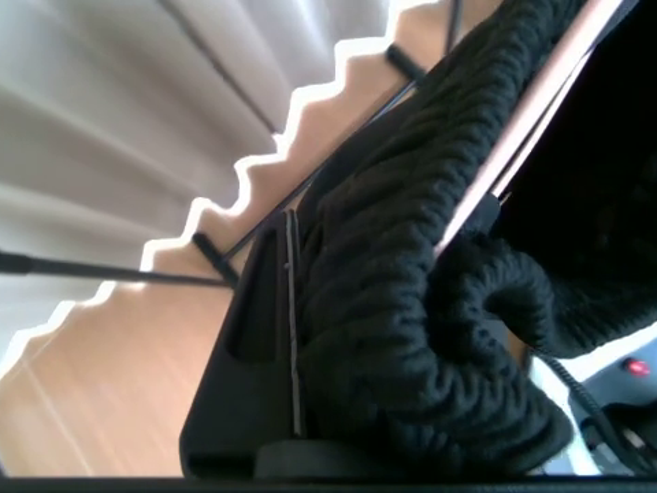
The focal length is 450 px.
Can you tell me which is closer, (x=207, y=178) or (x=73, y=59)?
(x=73, y=59)

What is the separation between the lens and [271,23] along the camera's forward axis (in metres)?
0.978

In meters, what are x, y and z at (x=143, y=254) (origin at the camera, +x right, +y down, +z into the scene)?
(-0.553, 0.023, 1.293)

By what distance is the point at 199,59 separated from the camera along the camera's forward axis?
0.881m

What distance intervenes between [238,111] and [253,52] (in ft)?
0.514

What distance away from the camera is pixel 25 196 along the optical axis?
801 mm

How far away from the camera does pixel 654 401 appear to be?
0.872m

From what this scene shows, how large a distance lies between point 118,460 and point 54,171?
94.3 centimetres

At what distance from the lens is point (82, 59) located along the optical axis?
0.685 metres

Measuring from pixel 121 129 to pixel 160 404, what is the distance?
848mm

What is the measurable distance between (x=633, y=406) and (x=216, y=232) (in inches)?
42.02

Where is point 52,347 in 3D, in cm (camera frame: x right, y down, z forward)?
(-91.7, 33.6, 140.7)

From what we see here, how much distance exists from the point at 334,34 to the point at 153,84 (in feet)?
1.720

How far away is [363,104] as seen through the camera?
130.8cm

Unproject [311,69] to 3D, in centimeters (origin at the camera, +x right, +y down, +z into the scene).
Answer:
(-4.8, -47.5, 120.3)

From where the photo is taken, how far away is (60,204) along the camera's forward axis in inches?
34.81

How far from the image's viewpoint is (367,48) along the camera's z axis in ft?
4.315

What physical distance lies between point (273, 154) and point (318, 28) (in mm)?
384

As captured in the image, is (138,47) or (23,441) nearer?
(138,47)

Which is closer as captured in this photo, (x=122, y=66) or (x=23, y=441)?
(x=122, y=66)

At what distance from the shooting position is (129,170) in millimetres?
973
